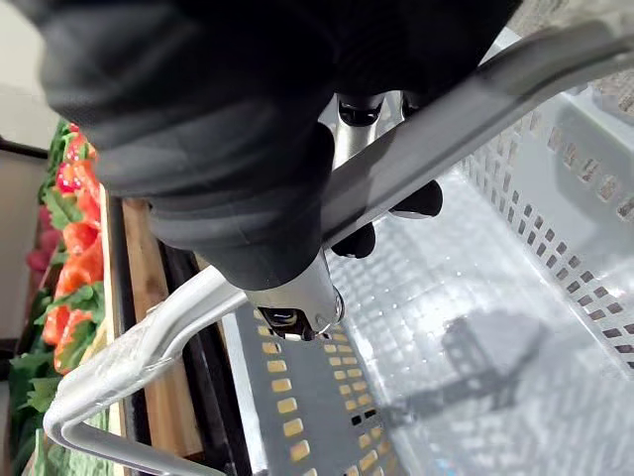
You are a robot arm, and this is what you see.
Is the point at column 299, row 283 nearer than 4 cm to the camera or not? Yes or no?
No.
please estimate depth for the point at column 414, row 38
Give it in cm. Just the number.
6.1
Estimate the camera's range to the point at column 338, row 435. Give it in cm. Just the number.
25.3
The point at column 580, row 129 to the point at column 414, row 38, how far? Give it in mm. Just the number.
154
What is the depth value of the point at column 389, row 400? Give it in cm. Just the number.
31.4
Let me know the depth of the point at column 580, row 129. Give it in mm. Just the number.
156
